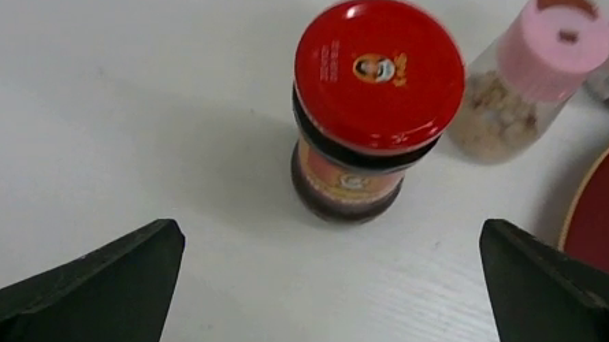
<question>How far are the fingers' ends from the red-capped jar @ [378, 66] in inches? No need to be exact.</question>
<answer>3</answer>
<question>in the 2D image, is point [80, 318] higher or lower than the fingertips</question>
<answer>lower</answer>
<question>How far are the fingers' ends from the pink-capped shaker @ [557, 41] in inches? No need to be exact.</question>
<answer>6</answer>
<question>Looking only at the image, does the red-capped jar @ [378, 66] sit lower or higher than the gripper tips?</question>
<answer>higher</answer>
